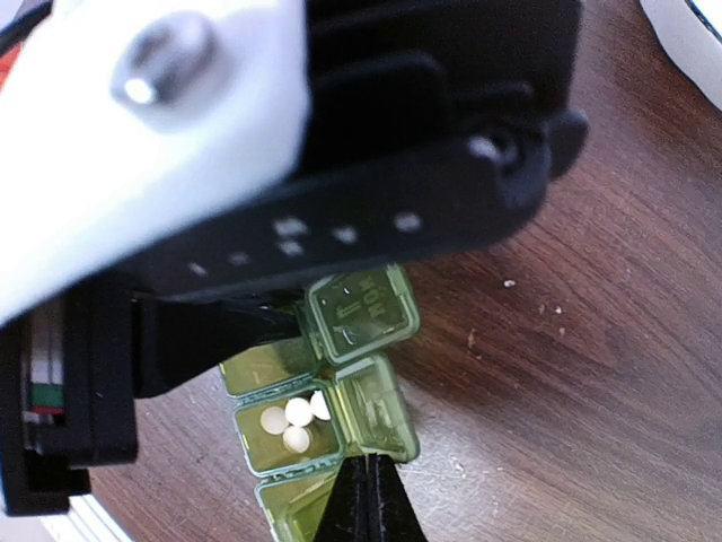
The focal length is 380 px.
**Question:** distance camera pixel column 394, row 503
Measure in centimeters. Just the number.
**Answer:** 6.8

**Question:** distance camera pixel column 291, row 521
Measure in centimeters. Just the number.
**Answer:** 10.7

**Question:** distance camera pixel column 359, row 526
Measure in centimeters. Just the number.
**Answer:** 6.2

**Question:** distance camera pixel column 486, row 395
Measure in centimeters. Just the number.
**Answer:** 13.5

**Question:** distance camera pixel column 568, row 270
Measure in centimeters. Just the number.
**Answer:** 12.9

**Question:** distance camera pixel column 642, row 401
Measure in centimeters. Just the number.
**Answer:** 11.8

